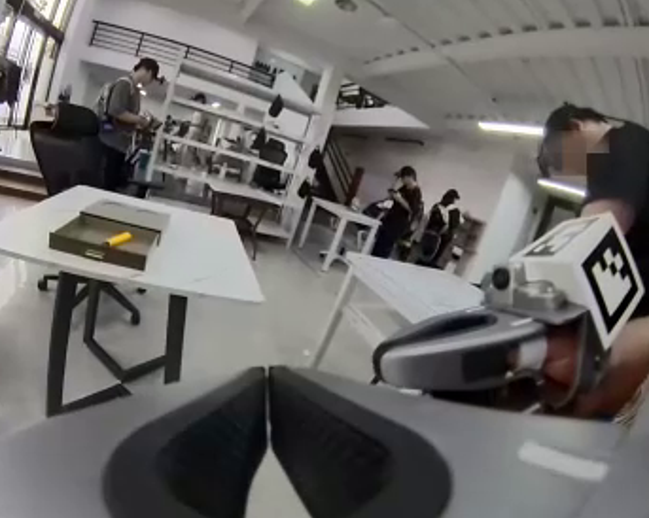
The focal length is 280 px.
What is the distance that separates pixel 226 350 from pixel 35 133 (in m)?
1.510

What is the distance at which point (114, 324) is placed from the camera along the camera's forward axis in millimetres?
1226

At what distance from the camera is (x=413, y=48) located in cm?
293.0

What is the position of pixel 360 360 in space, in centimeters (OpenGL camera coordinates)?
(26.3, -70.5, -200.0)

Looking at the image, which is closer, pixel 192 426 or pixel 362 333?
pixel 192 426

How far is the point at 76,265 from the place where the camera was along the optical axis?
17.53 inches

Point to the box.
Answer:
(95, 237)

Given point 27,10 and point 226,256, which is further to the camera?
point 27,10

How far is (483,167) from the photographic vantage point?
5.476 metres

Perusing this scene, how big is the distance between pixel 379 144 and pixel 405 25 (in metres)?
4.490

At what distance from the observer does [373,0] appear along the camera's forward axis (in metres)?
2.198

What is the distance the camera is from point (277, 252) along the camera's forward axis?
3531 millimetres

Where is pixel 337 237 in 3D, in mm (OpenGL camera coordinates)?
(159, 253, -3388)

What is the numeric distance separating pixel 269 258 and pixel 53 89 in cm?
643.4

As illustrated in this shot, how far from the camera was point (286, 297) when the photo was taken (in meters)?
2.466

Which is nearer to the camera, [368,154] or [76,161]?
[76,161]

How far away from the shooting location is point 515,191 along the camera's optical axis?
5.505 meters

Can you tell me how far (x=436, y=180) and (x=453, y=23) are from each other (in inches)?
161.31
